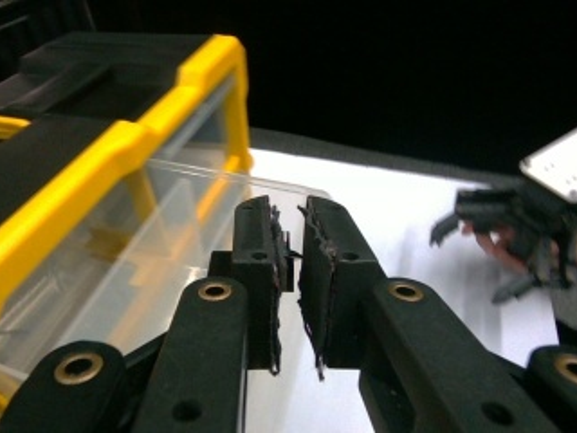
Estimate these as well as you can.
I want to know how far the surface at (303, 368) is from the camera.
about 42.4 cm

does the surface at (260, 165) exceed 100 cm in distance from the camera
no

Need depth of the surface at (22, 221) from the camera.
about 14.1 cm

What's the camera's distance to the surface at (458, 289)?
about 50.4 cm

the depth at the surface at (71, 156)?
about 17.3 cm

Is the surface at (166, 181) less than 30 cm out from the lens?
yes

